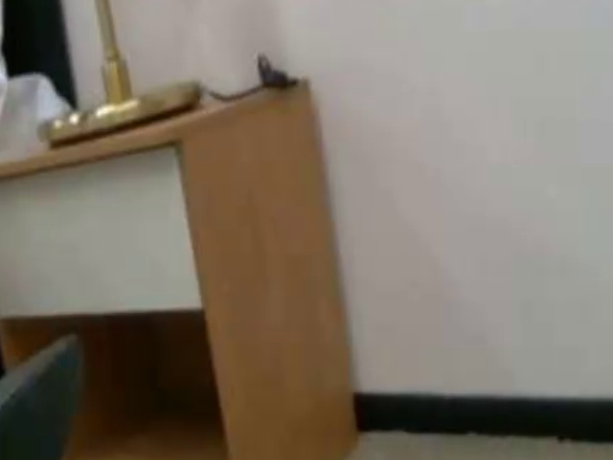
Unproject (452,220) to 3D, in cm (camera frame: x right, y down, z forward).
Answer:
(20.6, -1.0, 99.3)

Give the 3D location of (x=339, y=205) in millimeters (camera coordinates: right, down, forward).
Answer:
(50, -27, 1072)

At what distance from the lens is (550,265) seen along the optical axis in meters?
0.94

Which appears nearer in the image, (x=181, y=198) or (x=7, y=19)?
(x=181, y=198)

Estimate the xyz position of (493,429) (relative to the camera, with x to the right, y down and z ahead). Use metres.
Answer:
(0.274, 0.220, 1.018)

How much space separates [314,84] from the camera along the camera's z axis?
1.05 meters

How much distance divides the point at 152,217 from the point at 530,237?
0.50 metres

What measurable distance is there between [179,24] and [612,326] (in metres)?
0.74

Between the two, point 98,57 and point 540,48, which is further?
point 98,57

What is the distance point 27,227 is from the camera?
2.987 ft

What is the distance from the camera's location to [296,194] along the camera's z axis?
98.5cm

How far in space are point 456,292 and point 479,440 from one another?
0.17 metres

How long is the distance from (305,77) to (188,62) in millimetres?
214

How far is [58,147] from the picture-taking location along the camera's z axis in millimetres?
911

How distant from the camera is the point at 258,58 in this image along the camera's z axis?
42.83 inches

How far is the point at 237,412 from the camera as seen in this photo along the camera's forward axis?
83.9 cm

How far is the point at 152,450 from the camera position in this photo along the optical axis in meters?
1.07

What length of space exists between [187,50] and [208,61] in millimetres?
44

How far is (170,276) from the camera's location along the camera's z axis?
818 millimetres

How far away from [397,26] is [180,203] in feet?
1.24
